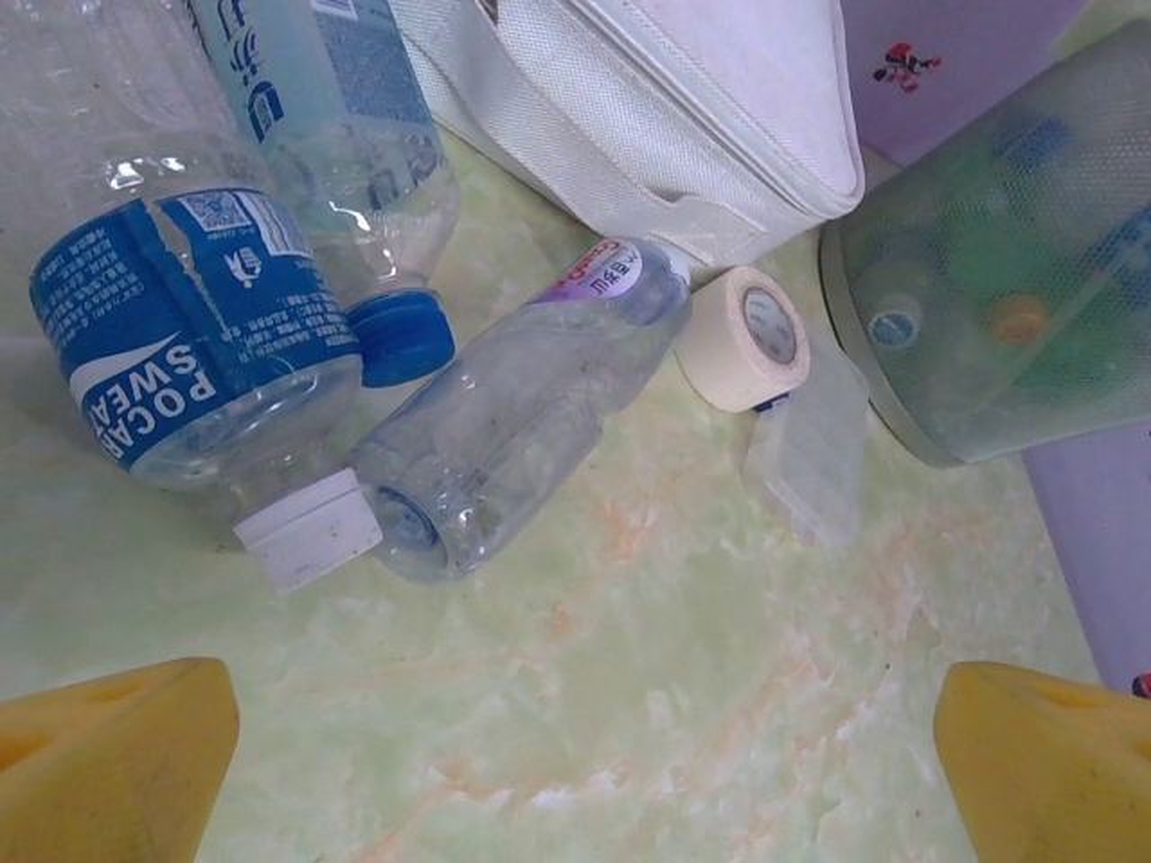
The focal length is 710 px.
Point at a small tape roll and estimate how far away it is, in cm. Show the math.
Position in the image: (741, 351)
Edge pixels: (711, 284), (769, 400)
Span in the image = sqrt((769 - 711)^2 + (400 - 284)^2) = 130 px
Actual span: about 6.4 cm
Distance from the camera = focal length * actual span / span in the image = 710 * 6.4 / 130 = 35.0 cm
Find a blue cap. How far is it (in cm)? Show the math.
Position in the image: (401, 328)
Edge pixels: (392, 294), (411, 380)
Span in the image = sqrt((411 - 392)^2 + (380 - 294)^2) = 88 px
Actual span: about 2.7 cm
Distance from the camera = focal length * actual span / span in the image = 710 * 2.7 / 88 = 21.8 cm
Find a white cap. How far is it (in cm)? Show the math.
Position in the image: (321, 525)
Edge pixels: (259, 561), (366, 501)
Span in the image = sqrt((366 - 259)^2 + (561 - 501)^2) = 123 px
Actual span: about 2.8 cm
Distance from the camera = focal length * actual span / span in the image = 710 * 2.8 / 123 = 16.2 cm
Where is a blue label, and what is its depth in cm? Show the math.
Position in the image: (162, 342)
Edge pixels: (63, 368), (306, 244)
Span in the image = sqrt((306 - 63)^2 + (368 - 244)^2) = 273 px
Actual span: about 5.9 cm
Distance from the camera = focal length * actual span / span in the image = 710 * 5.9 / 273 = 15.3 cm
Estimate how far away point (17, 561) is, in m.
0.163
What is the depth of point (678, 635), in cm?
29.0
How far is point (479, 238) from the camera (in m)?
0.294
